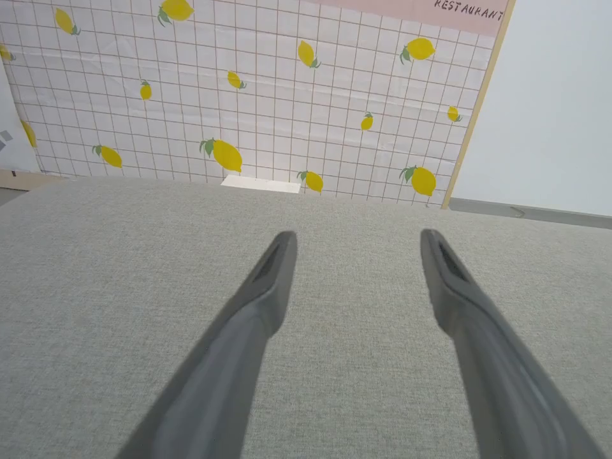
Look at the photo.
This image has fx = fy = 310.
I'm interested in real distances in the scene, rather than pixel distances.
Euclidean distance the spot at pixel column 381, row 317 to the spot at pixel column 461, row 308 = 175 mm
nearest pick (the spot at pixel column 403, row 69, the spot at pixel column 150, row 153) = the spot at pixel column 403, row 69
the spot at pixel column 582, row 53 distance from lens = 819 mm
